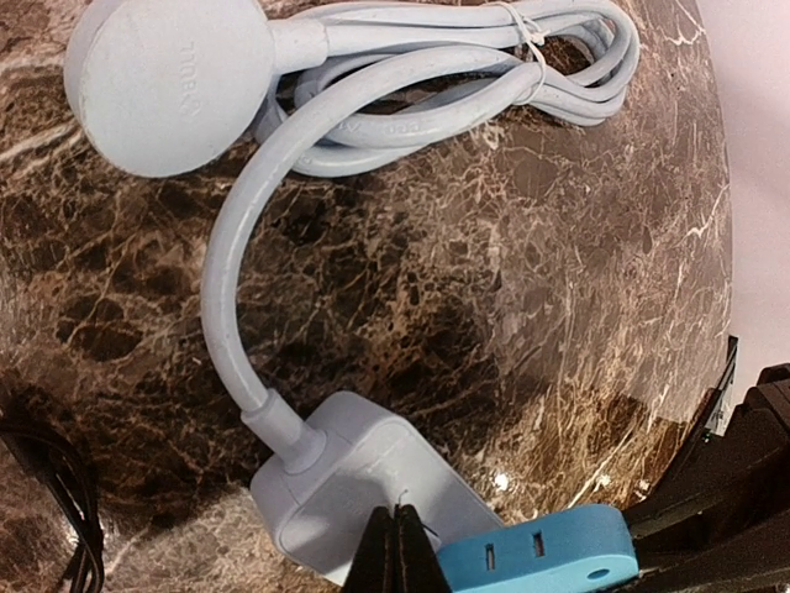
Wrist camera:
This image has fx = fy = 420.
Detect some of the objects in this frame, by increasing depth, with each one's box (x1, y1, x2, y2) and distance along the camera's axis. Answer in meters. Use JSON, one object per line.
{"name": "white extension cord", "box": [64, 0, 639, 582], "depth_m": 0.055}
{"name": "black cable", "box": [0, 419, 105, 593], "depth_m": 0.070}

